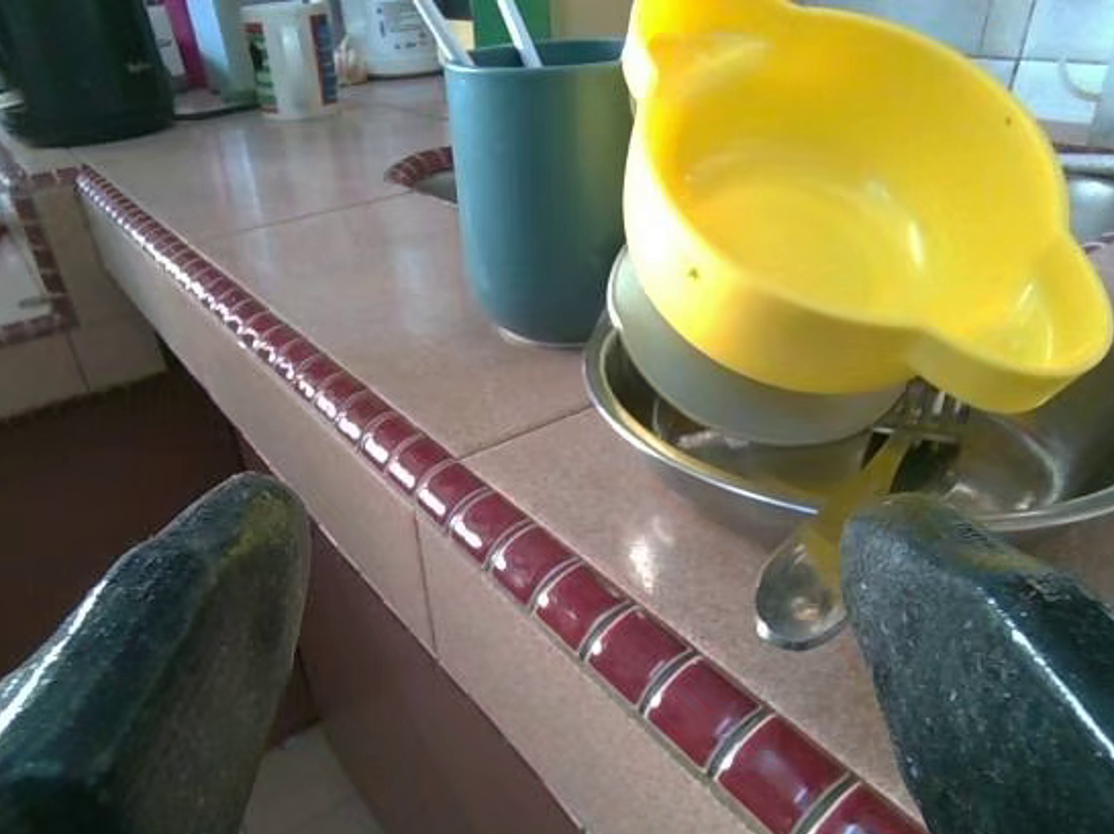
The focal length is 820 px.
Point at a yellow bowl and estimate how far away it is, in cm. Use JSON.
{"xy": [847, 204], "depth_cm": 23.5}
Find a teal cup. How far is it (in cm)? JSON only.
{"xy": [539, 133], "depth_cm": 25.6}
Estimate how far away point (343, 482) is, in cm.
28.8
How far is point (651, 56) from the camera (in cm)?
21.4
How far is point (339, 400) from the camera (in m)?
0.286
